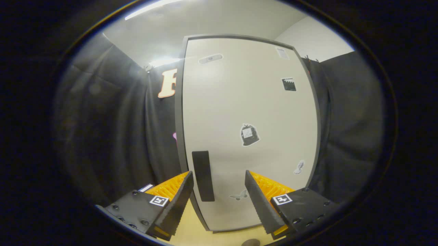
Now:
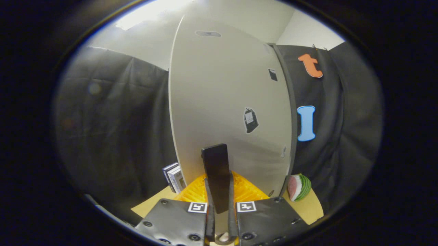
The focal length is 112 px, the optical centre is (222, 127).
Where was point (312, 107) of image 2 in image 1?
hidden
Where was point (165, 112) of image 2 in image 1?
[131, 117]
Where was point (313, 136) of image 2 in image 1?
hidden
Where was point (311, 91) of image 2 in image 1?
hidden
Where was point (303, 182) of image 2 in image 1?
hidden
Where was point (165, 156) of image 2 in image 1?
[133, 171]
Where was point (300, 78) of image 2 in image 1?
hidden
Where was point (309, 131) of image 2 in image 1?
hidden
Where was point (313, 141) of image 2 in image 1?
hidden
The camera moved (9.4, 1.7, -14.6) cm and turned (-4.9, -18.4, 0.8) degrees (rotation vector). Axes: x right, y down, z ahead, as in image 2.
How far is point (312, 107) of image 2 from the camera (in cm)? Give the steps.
Same point in image 1: hidden, so can't triangulate
Estimated depth: about 60.3 cm
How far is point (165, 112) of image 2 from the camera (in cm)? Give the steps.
Same point in image 1: (131, 117)
Lens distortion: too large to triangulate
Estimated depth: about 96.4 cm
